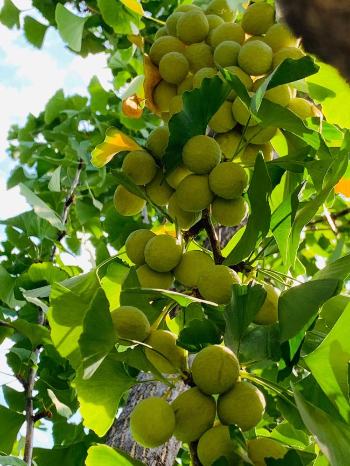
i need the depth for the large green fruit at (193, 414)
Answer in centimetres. 35.2 centimetres
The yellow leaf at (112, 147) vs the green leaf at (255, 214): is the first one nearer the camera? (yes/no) No
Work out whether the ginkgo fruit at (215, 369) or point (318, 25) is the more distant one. The ginkgo fruit at (215, 369)
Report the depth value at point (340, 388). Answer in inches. 14.0 inches
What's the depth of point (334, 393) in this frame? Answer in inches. 14.1 inches
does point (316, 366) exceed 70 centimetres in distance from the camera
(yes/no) No
